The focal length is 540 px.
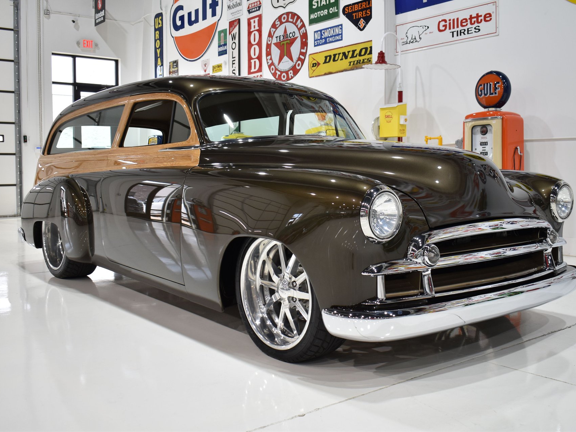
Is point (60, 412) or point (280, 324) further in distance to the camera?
point (280, 324)

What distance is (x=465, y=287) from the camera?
2.36 metres

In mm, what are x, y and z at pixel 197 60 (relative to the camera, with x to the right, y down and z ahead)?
(-1844, -3156, 11039)

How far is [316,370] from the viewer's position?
251cm

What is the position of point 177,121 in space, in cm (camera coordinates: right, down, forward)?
(-67, -57, 331)

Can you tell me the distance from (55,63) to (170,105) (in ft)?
35.0

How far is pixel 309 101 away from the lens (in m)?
3.70

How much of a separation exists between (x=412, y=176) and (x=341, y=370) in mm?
954

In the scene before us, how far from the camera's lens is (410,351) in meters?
2.74

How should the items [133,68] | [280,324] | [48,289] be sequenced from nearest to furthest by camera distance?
1. [280,324]
2. [48,289]
3. [133,68]

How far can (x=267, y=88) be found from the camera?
3519 millimetres

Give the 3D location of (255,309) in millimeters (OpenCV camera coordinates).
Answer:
(-166, 475, 2751)

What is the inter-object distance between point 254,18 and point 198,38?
1908 millimetres

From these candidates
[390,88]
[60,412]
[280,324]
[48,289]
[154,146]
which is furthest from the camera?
[390,88]

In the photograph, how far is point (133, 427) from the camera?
1994mm

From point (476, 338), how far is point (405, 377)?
71cm

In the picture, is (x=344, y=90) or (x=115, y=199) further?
(x=344, y=90)

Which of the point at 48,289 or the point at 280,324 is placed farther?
the point at 48,289

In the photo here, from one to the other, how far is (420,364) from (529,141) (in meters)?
4.29

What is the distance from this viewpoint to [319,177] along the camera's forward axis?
241 centimetres

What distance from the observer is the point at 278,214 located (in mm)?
2422

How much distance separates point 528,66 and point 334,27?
121 inches

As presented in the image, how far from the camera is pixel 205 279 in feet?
9.40
